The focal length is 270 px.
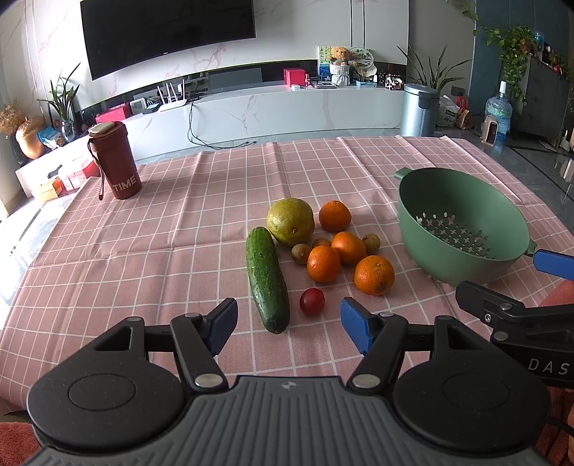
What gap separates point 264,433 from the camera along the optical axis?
0.043 meters

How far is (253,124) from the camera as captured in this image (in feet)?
5.387

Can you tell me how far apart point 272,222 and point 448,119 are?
2.272 metres

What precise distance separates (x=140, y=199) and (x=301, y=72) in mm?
1570

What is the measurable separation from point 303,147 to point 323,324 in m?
0.446

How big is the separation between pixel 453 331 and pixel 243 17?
188.2 centimetres

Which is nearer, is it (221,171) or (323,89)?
(221,171)

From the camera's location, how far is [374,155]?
0.558 meters

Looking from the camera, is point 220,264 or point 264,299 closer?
point 264,299

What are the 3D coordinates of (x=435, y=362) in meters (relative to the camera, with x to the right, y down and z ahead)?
(0.042, 0.035, 0.062)

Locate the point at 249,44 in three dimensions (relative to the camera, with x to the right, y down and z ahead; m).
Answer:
(-0.267, -1.332, 1.463)

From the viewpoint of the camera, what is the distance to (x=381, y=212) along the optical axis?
40.1 centimetres

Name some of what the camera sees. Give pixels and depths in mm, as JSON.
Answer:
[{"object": "red cherry tomato", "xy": [312, 301], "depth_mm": 271}, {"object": "pink checked tablecloth", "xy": [144, 258], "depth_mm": 355}, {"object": "empty green colander", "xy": [463, 229], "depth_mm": 364}, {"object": "large green-yellow citrus", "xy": [291, 222], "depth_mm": 321}, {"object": "grey bin", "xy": [418, 109], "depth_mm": 1388}, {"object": "cucumber", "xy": [266, 278], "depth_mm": 278}]

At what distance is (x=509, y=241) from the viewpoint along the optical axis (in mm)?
279

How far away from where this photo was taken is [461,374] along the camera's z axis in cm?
5.5

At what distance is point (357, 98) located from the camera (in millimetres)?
1618

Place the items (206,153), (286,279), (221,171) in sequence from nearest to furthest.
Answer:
(286,279) < (221,171) < (206,153)

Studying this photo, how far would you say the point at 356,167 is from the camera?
0.514 m
